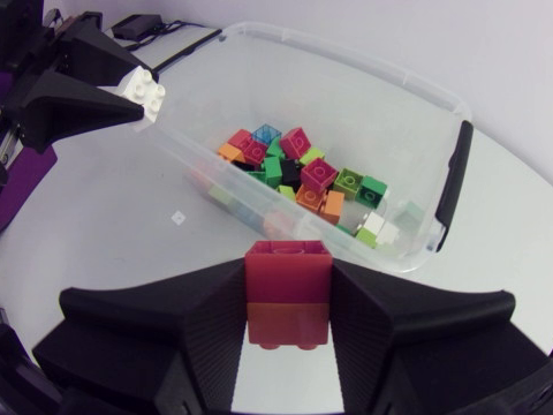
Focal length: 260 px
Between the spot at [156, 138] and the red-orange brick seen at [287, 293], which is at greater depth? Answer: That's the spot at [156, 138].
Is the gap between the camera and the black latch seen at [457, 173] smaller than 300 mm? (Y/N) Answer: Y
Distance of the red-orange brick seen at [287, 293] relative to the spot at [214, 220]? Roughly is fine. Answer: Roughly 257 mm.
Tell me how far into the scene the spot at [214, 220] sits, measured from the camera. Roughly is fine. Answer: About 336 mm.
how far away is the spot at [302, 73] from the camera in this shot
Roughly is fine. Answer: About 270 mm.
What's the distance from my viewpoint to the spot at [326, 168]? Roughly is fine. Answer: Depth: 315 mm.
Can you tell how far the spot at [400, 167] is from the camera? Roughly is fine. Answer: The depth is 277 mm.
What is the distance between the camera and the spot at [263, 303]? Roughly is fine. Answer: Roughly 97 mm.
